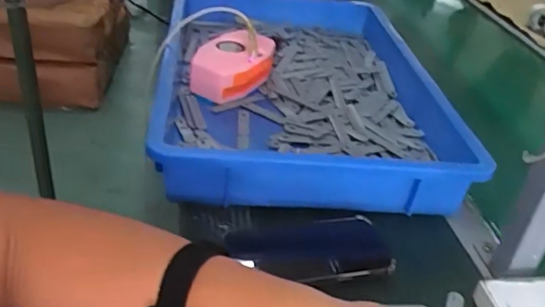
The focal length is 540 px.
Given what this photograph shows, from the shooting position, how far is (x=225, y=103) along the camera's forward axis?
76.7 cm

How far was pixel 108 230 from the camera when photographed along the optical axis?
37.2 cm

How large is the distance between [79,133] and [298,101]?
61.72 inches

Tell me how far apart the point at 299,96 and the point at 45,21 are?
5.273ft

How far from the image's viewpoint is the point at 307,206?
60.4 cm

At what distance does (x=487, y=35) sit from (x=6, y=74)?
5.353 feet

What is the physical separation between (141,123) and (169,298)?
1789mm

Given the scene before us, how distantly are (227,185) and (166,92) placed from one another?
0.833 feet

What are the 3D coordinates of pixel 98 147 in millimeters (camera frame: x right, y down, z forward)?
(-690, -23, 2148)

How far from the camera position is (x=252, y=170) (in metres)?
0.557

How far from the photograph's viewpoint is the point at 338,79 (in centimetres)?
84.9

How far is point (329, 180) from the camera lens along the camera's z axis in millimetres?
575

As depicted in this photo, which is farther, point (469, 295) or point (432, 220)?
point (432, 220)

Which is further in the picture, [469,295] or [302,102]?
[302,102]

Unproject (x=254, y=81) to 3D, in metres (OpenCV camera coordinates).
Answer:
(-0.027, -0.106, 0.796)

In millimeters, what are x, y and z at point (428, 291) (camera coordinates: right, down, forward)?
(151, 133, 524)

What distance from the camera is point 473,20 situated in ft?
5.180

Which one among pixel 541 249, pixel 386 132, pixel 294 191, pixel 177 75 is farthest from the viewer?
pixel 177 75

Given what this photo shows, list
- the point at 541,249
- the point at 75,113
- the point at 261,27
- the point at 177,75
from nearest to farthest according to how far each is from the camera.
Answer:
1. the point at 541,249
2. the point at 177,75
3. the point at 261,27
4. the point at 75,113

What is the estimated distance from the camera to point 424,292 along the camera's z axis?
52.2 cm

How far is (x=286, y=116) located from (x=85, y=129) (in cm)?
156.8

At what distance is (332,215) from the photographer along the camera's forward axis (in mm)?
594

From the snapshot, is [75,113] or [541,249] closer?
[541,249]
